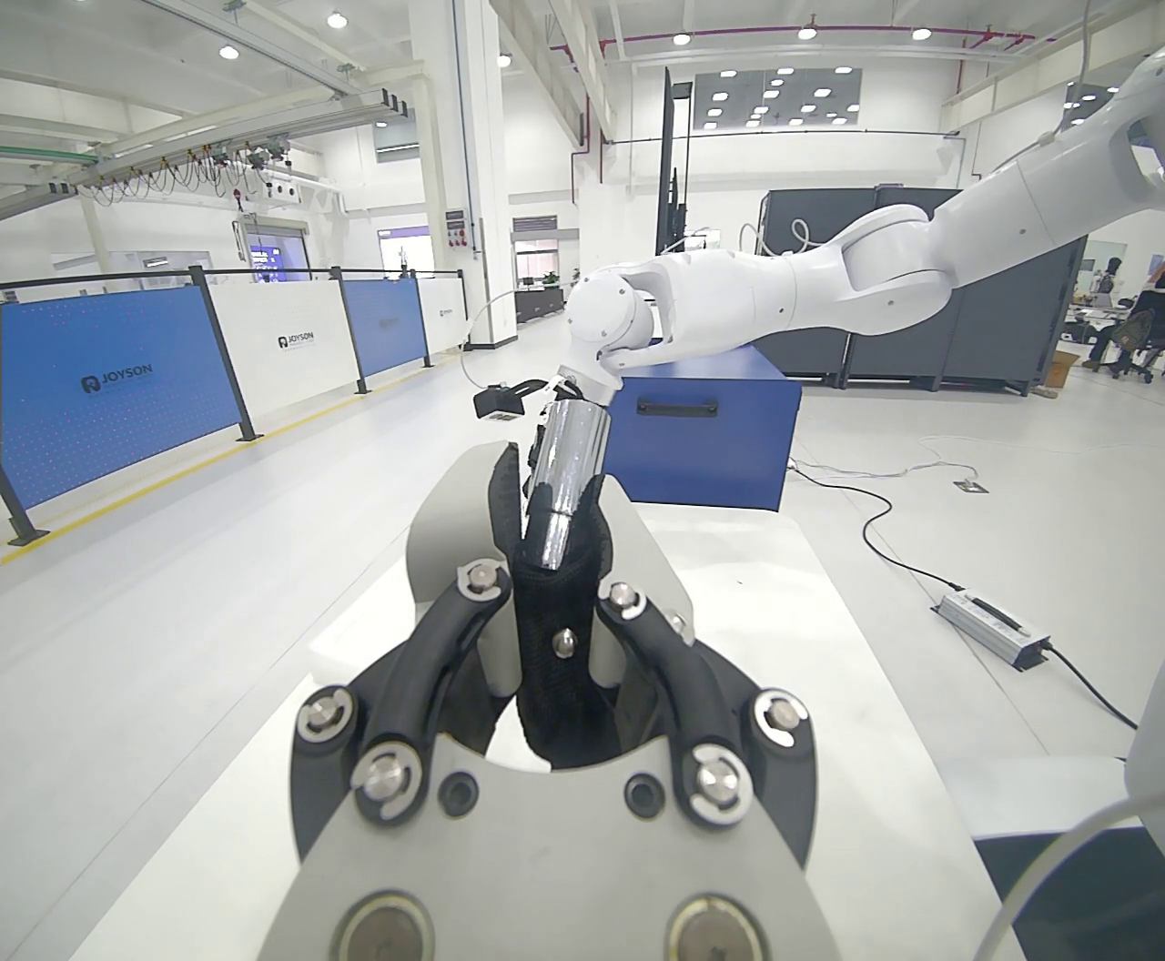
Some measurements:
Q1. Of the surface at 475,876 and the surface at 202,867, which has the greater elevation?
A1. the surface at 475,876

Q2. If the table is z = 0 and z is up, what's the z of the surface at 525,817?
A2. 29.6 centimeters

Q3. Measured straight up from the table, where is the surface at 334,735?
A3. 29.8 centimeters

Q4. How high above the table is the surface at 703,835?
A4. 29.6 centimeters

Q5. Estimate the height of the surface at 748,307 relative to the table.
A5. 34.0 centimeters

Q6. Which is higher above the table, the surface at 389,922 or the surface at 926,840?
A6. the surface at 389,922

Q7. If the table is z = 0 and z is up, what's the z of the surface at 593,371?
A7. 27.5 centimeters

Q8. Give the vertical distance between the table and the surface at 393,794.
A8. 29.9 centimeters

